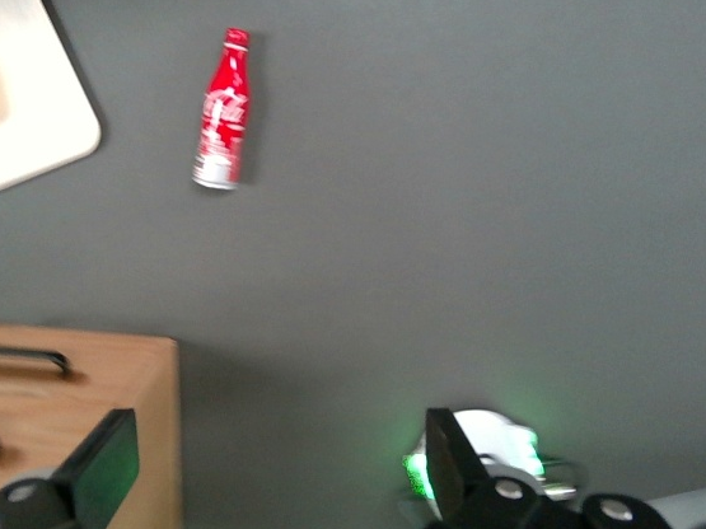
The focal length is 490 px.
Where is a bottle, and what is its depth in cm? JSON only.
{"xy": [227, 103], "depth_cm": 58.0}
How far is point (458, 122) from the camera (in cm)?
62.3
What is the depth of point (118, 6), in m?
0.587
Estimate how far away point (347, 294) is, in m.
0.689
